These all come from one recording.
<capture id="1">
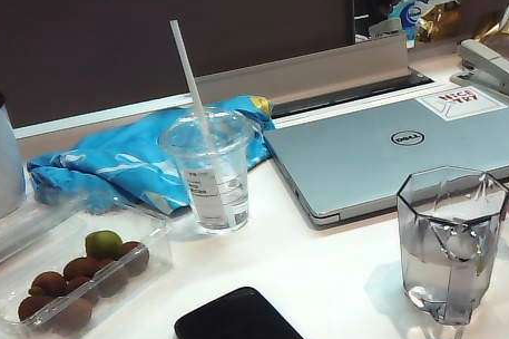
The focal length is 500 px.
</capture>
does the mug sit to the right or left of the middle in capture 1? Right
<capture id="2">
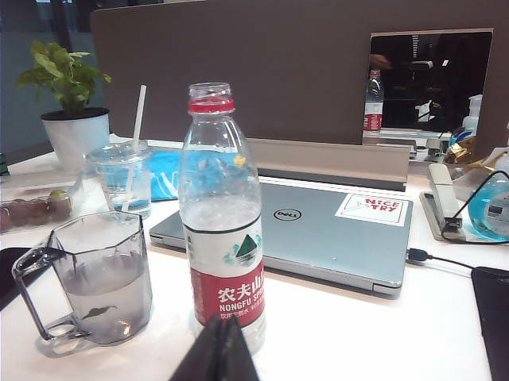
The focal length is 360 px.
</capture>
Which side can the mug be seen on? Left
